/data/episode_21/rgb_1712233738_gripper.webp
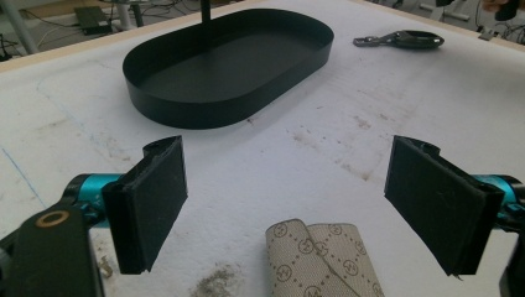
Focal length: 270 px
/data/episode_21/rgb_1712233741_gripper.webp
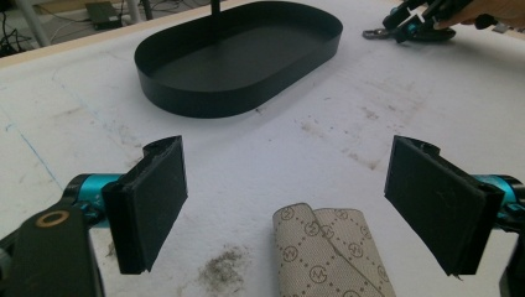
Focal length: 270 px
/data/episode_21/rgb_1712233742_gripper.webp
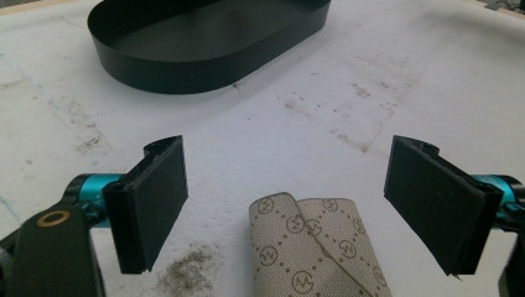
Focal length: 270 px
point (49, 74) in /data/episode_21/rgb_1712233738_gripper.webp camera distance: 12 inches
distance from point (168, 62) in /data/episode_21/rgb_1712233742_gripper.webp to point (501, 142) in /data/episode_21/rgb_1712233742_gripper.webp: 11 inches
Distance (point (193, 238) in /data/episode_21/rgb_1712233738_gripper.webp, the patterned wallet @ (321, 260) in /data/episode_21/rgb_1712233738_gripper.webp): 3 inches
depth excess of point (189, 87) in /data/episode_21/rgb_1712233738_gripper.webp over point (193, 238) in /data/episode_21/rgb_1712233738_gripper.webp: 5 inches
